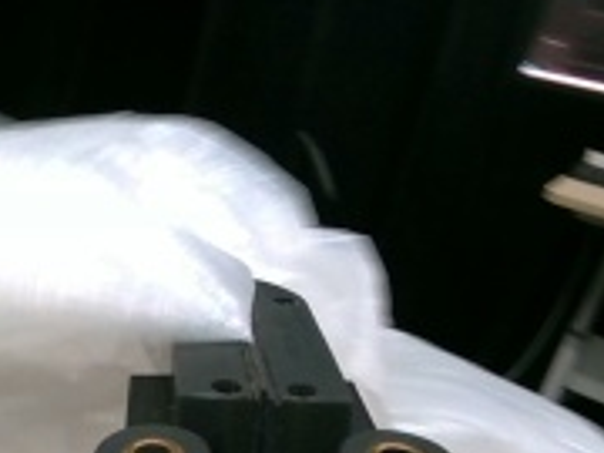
<question>Compare the depth of point (x=491, y=102) and point (x=219, y=52). Which is farther?</question>
<answer>point (x=491, y=102)</answer>
<question>Where along the depth axis is point (x=572, y=360), counting from the camera?</question>
<answer>176 cm</answer>
<question>Which one is more in the foreground, point (x=360, y=142) or point (x=337, y=15)?</question>
<answer>point (x=337, y=15)</answer>
<question>please estimate depth for point (x=437, y=313)</question>
<answer>217 cm</answer>
<question>I'd like the distance from the camera to point (x=320, y=196).</question>
<answer>157 cm</answer>
<question>Distance between point (x=320, y=196) and point (x=491, y=102) please</question>
<answer>68 cm</answer>
